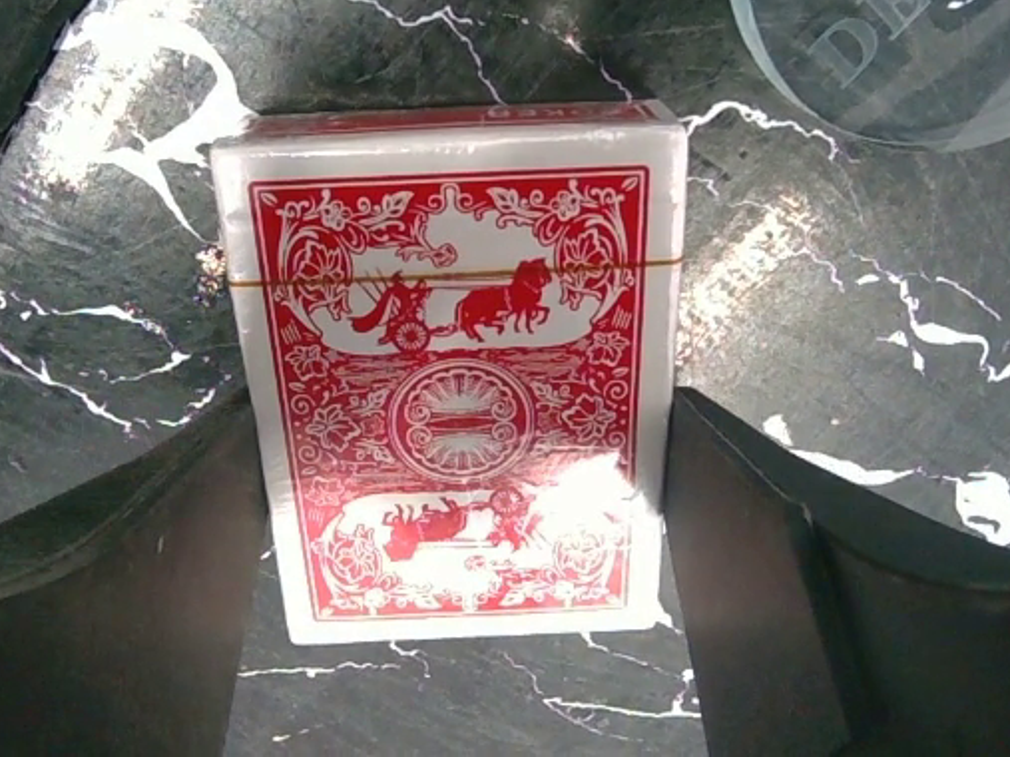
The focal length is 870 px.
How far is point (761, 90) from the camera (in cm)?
13.3
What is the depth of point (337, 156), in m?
0.111
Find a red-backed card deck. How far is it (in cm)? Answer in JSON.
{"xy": [457, 238], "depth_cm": 11.5}
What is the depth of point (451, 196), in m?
0.113
